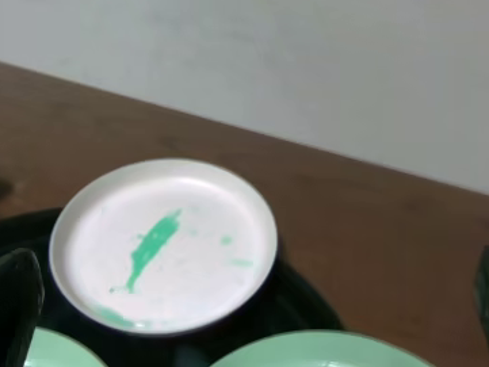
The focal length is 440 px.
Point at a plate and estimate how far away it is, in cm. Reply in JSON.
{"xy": [164, 245], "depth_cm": 37.2}
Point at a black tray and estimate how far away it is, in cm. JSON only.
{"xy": [287, 308], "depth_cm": 34.0}
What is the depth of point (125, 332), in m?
0.30
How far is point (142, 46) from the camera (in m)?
0.69
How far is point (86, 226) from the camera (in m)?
0.38
